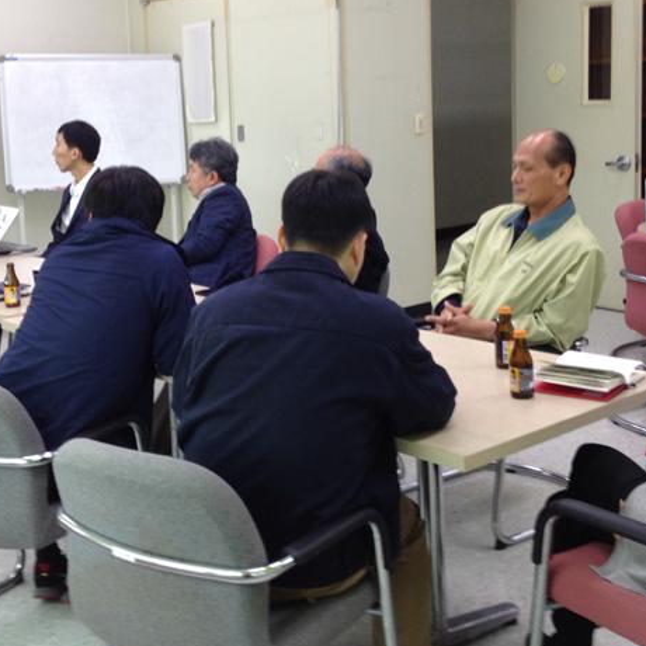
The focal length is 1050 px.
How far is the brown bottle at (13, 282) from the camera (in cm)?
367.6
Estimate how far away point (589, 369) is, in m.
2.46
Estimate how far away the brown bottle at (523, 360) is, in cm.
239.6
